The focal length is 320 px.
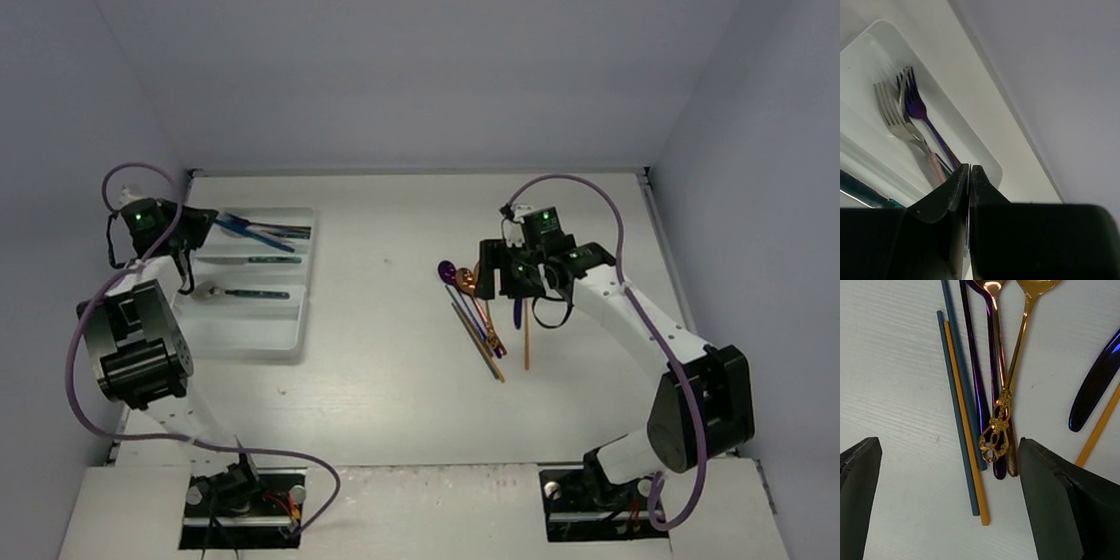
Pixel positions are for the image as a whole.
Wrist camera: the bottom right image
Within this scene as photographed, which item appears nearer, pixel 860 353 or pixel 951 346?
pixel 951 346

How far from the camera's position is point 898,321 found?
264mm

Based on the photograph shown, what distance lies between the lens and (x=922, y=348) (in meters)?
0.266

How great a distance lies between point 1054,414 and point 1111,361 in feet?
0.189

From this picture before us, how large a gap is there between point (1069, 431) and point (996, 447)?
0.059 meters

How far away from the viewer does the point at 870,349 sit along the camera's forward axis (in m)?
0.277

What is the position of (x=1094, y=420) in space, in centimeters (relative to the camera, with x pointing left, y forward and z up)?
(-8.8, 25.3, 0.0)

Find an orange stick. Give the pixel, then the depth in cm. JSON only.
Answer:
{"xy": [982, 506], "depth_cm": 29.1}

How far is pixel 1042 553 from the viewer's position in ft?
0.378

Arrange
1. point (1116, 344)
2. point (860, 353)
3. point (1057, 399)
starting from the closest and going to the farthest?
point (1116, 344) → point (1057, 399) → point (860, 353)

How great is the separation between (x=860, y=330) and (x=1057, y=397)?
0.599 ft

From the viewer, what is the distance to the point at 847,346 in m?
0.281

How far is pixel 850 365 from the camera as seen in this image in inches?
11.26

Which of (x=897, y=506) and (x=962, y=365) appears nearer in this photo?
(x=962, y=365)

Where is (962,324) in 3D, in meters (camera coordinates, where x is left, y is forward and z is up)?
(0.014, 0.253, 0.079)

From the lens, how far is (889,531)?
1.083ft

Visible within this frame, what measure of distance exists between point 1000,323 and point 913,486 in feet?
0.571

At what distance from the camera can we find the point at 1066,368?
0.809 ft
